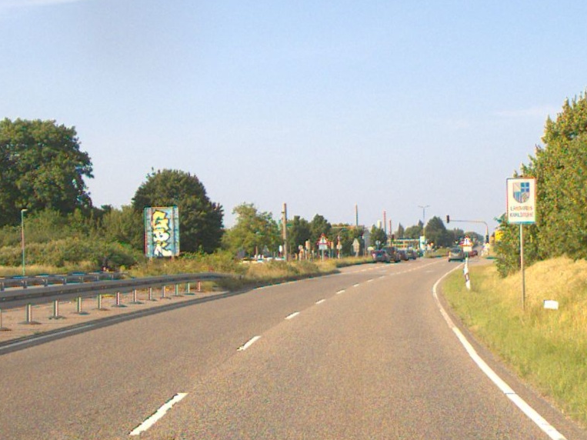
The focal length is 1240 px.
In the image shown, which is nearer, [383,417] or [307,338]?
[383,417]

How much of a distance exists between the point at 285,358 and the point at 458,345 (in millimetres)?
3993

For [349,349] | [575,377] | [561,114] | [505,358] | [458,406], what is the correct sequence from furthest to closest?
[561,114]
[349,349]
[505,358]
[575,377]
[458,406]

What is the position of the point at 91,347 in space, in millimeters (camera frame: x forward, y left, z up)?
(19344, 3115, -1878)

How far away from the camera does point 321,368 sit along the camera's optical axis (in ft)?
53.7

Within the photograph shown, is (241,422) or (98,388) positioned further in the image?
(98,388)

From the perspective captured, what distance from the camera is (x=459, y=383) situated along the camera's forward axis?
14.5m

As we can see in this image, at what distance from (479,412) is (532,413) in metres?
0.52

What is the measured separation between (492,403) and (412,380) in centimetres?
227

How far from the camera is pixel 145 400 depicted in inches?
494

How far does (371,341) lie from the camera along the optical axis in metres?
20.8

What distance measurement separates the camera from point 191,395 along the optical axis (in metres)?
13.0

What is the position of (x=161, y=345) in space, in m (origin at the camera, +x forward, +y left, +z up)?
(19.53, 2.06, -1.89)

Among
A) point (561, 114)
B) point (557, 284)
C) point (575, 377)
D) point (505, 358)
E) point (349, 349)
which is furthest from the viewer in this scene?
point (561, 114)

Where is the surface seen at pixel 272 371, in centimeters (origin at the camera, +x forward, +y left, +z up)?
(1572, 26, -183)

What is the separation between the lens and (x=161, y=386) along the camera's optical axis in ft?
45.4

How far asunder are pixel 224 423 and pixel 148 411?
1.07 meters

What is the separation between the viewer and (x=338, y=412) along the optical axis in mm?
11759

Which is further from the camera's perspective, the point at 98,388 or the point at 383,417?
the point at 98,388

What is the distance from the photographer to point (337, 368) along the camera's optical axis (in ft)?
52.9

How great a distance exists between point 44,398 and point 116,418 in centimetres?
174

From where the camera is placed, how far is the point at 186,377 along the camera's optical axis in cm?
1486

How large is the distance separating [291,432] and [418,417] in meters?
1.62
